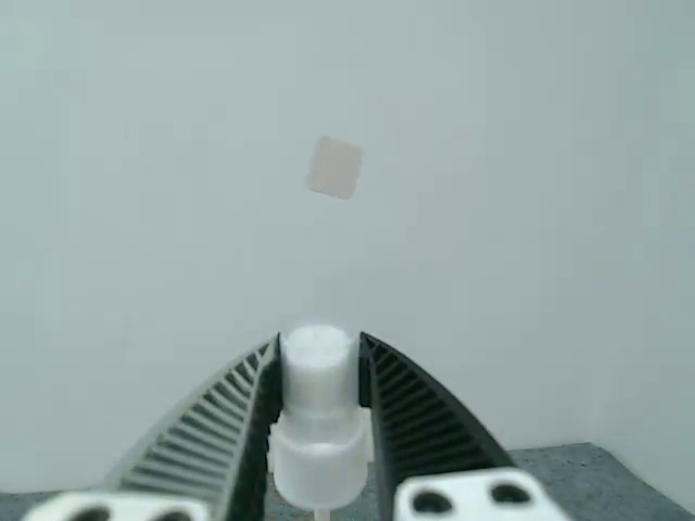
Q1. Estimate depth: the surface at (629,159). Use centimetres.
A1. 70.0cm, roughly.

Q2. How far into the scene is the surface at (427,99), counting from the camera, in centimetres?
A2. That's 55.9cm.

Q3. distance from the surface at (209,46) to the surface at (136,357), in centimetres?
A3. They're about 31.5cm apart.

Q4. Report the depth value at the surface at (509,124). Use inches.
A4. The camera is 24.0in from the surface at (509,124).

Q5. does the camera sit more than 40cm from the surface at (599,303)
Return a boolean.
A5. true

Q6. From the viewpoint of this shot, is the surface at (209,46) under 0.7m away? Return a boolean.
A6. true

